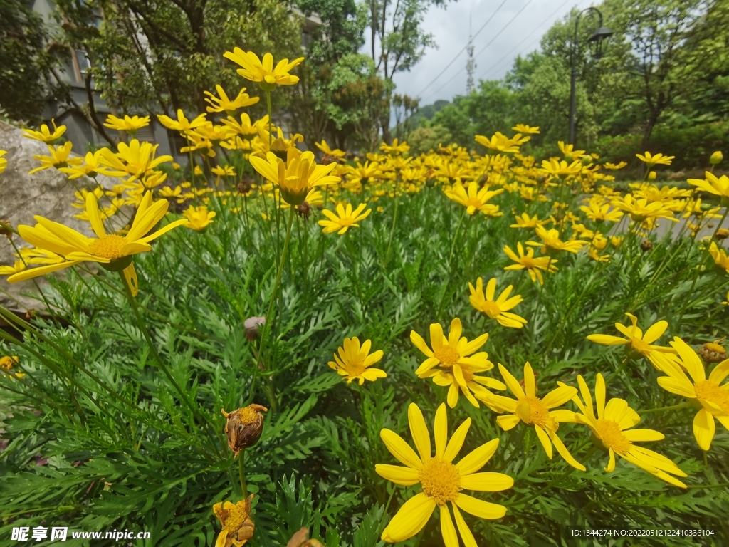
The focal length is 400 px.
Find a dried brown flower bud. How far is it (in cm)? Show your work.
Position in the image: (243, 426)
Edges: (232, 450), (255, 404)
Apparent size = √((255 - 232)² + (450 - 404)²) = 51 px
Actual size ≈ 1.7 cm
Distance from the camera = focal length · actual size / apparent size = 400 · 1.7 / 51 = 13.3 cm
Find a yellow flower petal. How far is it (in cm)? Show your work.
Position in the image: (419, 431)
Edges: (411, 402), (426, 459)
Apparent size = √((426 - 411)² + (459 - 402)²) = 59 px
Actual size ≈ 2.0 cm
Distance from the camera = focal length · actual size / apparent size = 400 · 2.0 / 59 = 13.6 cm
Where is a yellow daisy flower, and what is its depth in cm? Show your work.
Position in the image: (99, 247)
Edges: (7, 278), (186, 221)
Apparent size = √((186 - 7)² + (278 - 221)²) = 188 px
Actual size ≈ 6.6 cm
Distance from the camera = focal length · actual size / apparent size = 400 · 6.6 / 188 = 14.0 cm
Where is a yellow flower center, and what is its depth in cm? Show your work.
Position in the image: (441, 480)
Edges: (428, 459), (452, 501)
Apparent size = √((452 - 428)² + (501 - 459)²) = 48 px
Actual size ≈ 1.6 cm
Distance from the camera = focal length · actual size / apparent size = 400 · 1.6 / 48 = 13.3 cm
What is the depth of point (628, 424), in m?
0.152
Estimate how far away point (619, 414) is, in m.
0.156
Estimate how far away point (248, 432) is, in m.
0.133
